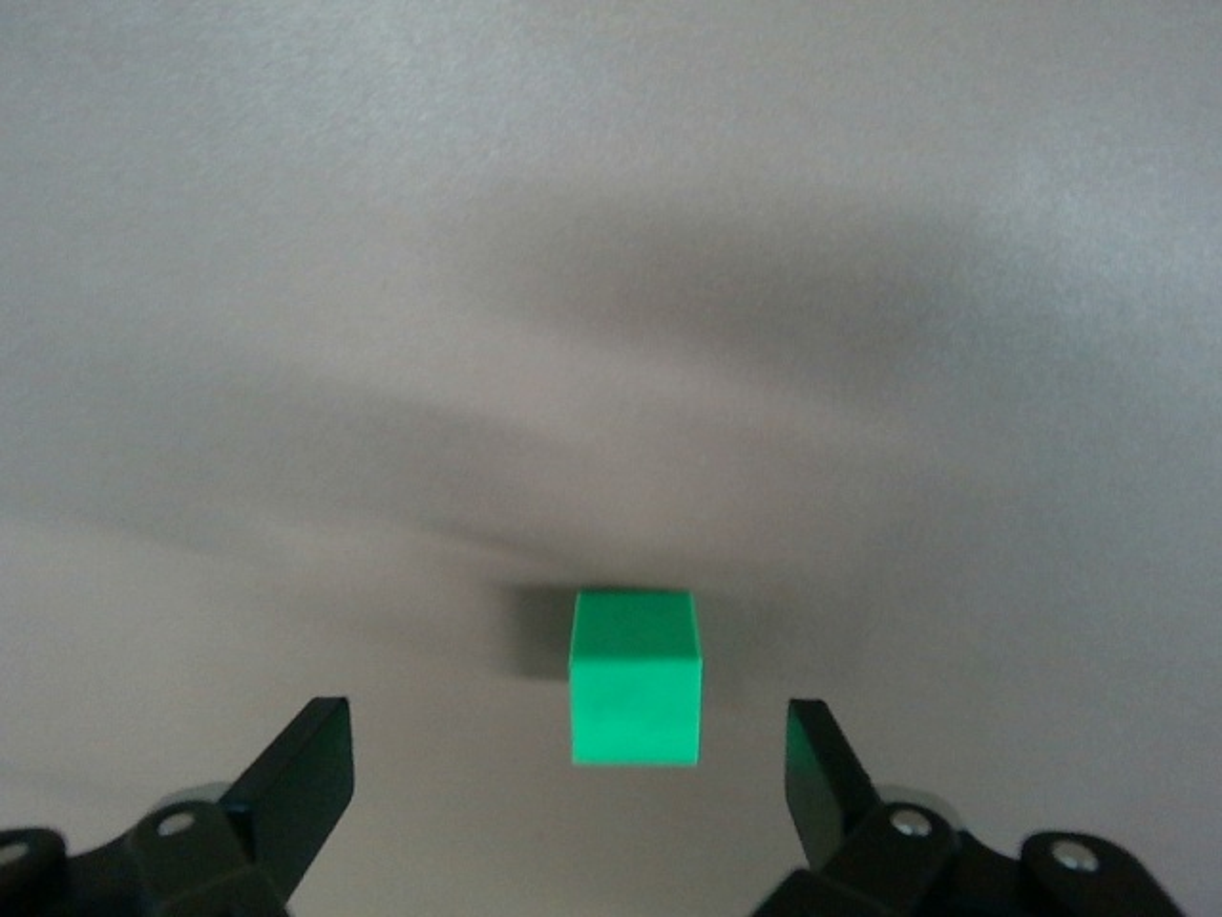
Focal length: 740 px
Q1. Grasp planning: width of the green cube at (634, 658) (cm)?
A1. around 3.2 centimetres

